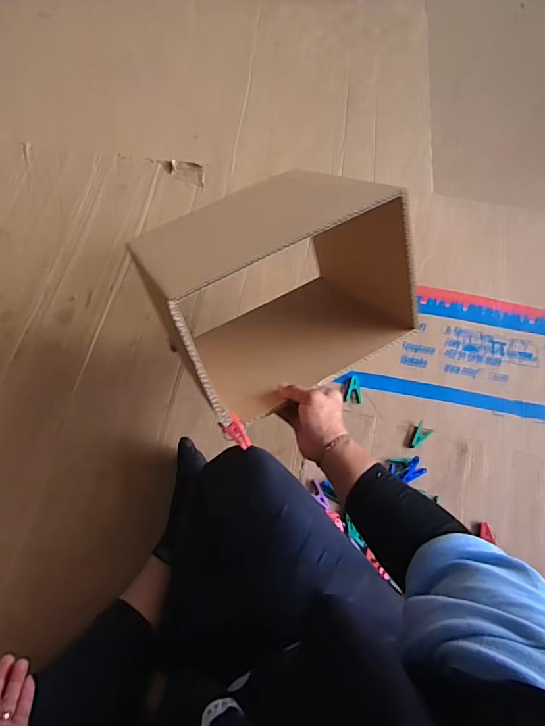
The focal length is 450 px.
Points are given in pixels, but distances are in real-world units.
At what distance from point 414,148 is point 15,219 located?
36.30 inches

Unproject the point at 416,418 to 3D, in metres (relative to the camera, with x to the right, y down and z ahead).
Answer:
(0.259, 0.100, 0.807)

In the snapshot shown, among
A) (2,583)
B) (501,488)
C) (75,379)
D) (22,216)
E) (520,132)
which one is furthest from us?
(520,132)

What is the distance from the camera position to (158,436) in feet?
2.59

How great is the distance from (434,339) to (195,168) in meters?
0.65

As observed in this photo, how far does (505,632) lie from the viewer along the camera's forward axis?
245 millimetres

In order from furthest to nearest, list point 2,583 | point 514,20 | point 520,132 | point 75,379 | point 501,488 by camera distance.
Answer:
point 514,20 → point 520,132 → point 75,379 → point 501,488 → point 2,583

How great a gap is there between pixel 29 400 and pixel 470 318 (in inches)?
33.92

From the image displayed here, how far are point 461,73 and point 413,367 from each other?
2.828ft

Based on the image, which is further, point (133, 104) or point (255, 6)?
point (255, 6)

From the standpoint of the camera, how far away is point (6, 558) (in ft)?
2.28

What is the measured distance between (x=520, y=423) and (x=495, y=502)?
15.5cm

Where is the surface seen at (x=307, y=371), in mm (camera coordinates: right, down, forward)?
(60, 15, 763)

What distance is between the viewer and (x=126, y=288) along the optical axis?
915mm

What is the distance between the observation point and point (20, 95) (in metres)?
1.13

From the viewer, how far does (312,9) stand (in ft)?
4.14

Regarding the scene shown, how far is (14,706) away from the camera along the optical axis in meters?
0.49

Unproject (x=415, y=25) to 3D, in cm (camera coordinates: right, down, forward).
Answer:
(39.2, -92.5, 123.1)

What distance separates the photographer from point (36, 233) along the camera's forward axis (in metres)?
0.98

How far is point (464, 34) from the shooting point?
1219 mm

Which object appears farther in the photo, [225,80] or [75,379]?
[225,80]

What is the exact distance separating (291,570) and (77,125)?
1100 millimetres

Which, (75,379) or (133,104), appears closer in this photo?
(75,379)
